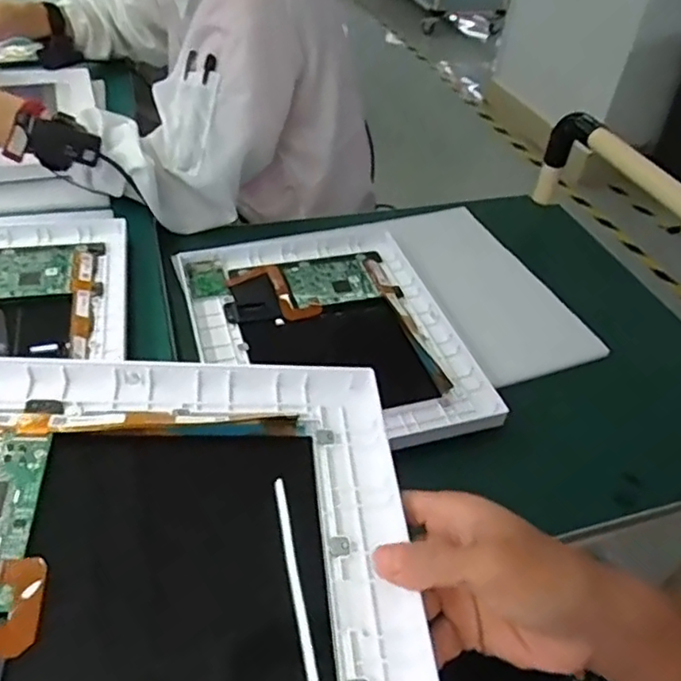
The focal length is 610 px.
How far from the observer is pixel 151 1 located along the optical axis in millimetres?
915

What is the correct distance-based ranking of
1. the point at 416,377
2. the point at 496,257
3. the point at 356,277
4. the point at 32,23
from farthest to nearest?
the point at 32,23 → the point at 496,257 → the point at 356,277 → the point at 416,377

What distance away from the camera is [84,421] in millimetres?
342

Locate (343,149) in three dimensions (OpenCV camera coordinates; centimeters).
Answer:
(0.4, -27.6, 88.3)

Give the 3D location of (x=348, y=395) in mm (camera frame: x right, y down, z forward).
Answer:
(5, 36, 401)

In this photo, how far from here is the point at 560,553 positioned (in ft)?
0.989

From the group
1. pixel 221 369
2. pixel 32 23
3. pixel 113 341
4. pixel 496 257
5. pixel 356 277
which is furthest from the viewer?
pixel 32 23

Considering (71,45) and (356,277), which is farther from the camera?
(71,45)

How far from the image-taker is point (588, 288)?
0.698 meters

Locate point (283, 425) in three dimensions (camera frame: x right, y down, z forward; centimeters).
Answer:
(-3.5, 5.3, 37.7)

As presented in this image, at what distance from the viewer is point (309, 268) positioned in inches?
27.16

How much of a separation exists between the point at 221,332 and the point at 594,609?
431 millimetres

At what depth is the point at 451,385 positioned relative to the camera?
0.576 metres

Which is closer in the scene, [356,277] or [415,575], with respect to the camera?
[415,575]

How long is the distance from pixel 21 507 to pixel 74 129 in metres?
0.482

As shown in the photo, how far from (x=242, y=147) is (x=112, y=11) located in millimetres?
500

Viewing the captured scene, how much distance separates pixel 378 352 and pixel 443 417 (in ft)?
0.359

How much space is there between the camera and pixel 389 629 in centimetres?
30.1

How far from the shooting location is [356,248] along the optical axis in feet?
2.437

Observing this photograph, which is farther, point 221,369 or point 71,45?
point 71,45

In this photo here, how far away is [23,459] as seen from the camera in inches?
12.60

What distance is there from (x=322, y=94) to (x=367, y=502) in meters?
0.618
